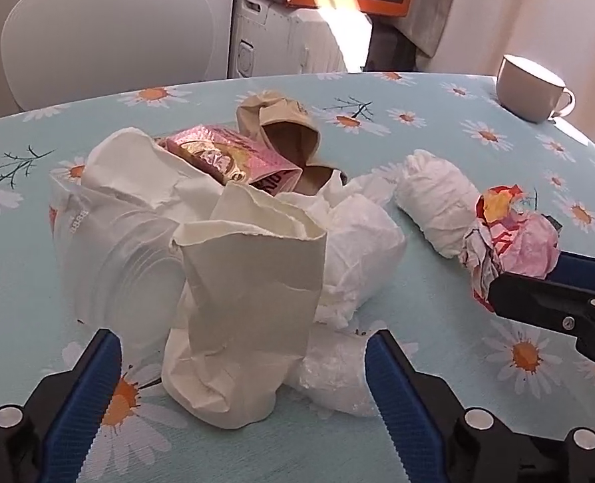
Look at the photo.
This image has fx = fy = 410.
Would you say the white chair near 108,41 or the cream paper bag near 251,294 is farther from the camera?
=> The white chair, it's more distant.
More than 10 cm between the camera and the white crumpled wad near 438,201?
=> Yes.
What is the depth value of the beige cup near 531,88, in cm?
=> Depth: 45.8 cm.
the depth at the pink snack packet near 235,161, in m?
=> 0.185 m.
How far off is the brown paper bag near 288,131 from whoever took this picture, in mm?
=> Somewhere near 223 mm.
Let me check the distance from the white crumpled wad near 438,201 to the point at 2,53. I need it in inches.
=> That's roughly 27.0 in.
